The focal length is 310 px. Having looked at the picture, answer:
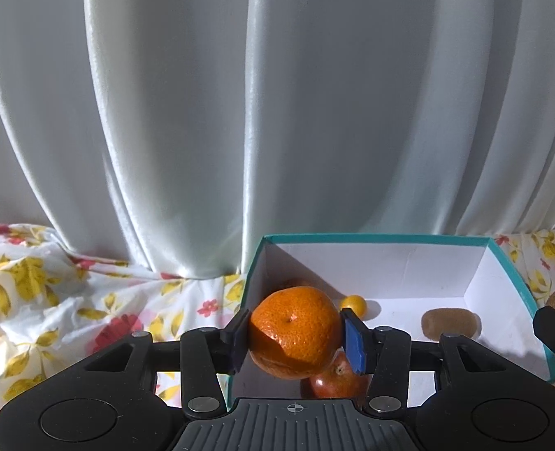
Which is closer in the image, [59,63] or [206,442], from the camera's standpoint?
[206,442]

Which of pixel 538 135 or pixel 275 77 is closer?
pixel 275 77

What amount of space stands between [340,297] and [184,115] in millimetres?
296

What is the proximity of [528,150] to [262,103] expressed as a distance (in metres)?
0.411

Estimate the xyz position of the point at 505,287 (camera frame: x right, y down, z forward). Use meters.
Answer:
(0.264, 0.070, 0.281)

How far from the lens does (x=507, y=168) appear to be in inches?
14.87

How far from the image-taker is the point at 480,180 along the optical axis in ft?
1.290

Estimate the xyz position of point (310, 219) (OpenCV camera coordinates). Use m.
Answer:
(0.045, -0.008, 0.413)

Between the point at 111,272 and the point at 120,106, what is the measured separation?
259 mm

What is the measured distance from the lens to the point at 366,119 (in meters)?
0.338

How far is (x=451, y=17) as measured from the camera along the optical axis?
254 mm

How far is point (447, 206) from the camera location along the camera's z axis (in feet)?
1.372

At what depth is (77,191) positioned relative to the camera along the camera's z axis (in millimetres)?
360

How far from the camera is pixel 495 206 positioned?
42.8cm

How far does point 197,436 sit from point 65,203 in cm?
43.0

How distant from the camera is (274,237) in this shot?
35.0 cm

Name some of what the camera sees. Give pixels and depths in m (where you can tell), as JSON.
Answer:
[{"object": "red fruit", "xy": [336, 383], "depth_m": 0.250}, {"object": "mandarin", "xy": [293, 329], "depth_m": 0.118}, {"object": "teal-rimmed box", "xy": [375, 239], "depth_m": 0.339}, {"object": "pale curtain", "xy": [252, 113], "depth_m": 0.293}, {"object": "floral cloth", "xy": [46, 290], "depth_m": 0.335}, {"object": "small yellow fruit", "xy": [354, 303]}]

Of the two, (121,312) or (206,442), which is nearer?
(206,442)
